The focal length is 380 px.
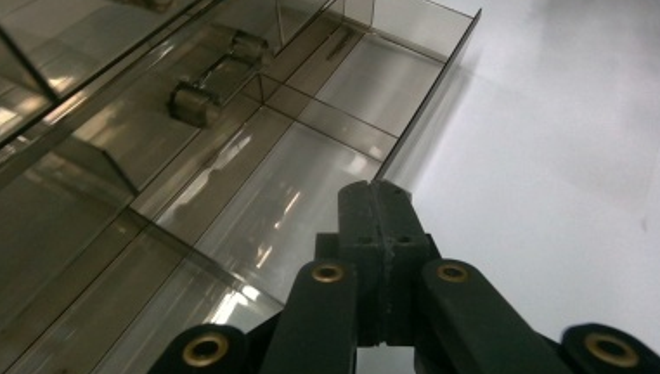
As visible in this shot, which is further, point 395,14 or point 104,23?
point 395,14

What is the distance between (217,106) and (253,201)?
0.172 ft

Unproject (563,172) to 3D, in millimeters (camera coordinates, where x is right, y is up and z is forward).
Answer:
(99, 6, 158)

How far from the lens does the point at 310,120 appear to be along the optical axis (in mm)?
166

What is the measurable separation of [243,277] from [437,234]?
0.072 meters

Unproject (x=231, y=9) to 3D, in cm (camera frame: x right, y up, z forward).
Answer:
(-2.7, 4.9, 10.3)

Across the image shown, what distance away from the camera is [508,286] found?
0.130m

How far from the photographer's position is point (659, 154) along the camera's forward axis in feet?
0.544

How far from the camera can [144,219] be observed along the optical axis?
5.39 inches

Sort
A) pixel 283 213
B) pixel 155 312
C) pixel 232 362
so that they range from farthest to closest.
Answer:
pixel 283 213 → pixel 155 312 → pixel 232 362

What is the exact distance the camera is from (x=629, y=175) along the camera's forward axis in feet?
0.521

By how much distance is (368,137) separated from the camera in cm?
16.3

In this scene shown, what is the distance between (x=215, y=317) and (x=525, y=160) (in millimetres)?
138

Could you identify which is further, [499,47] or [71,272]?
[499,47]

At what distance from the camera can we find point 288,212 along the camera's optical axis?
14.2 cm

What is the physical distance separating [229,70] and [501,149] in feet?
0.390

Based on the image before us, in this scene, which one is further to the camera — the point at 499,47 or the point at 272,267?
the point at 499,47

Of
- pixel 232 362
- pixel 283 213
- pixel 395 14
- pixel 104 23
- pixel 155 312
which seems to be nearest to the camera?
pixel 232 362

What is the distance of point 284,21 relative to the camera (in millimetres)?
130

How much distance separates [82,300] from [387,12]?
18.4cm

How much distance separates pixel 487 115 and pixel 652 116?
8.2cm

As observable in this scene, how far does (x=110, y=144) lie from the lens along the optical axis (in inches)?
3.38

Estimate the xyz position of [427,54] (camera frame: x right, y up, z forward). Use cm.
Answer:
(5.0, 6.9, 19.5)
